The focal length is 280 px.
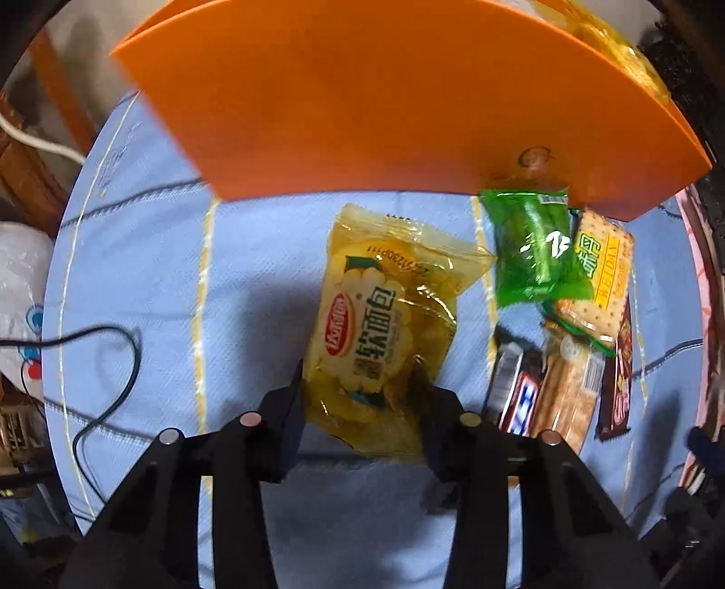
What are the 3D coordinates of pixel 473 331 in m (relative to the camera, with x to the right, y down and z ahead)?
(0.059, 0.016, 0.135)

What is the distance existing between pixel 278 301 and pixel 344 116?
0.091 meters

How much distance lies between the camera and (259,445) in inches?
2.76

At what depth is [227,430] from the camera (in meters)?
0.070

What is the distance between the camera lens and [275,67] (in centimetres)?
6.3

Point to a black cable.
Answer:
[137, 363]

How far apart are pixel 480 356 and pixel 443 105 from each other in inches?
4.64

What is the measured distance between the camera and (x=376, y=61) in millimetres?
64

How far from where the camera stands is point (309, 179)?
5.31 inches

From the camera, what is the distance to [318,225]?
144 mm

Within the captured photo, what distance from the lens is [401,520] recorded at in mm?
114

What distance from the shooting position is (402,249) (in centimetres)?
10.5

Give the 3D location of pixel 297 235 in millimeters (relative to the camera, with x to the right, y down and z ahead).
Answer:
(-33, -34, 143)

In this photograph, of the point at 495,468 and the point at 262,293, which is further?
the point at 262,293

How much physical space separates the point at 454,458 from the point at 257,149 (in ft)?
0.456

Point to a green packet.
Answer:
(535,249)

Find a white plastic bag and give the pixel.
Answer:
[17,281]

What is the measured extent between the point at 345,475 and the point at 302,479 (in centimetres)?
2.3

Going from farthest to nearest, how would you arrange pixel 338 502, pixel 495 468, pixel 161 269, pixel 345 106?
pixel 161 269
pixel 338 502
pixel 345 106
pixel 495 468

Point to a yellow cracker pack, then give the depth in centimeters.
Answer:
[597, 276], 12.0 centimeters

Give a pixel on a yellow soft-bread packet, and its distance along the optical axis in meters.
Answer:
[385,317], 0.093 meters

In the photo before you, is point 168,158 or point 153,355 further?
point 168,158

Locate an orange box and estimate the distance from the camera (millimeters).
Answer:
[385, 99], 81 millimeters
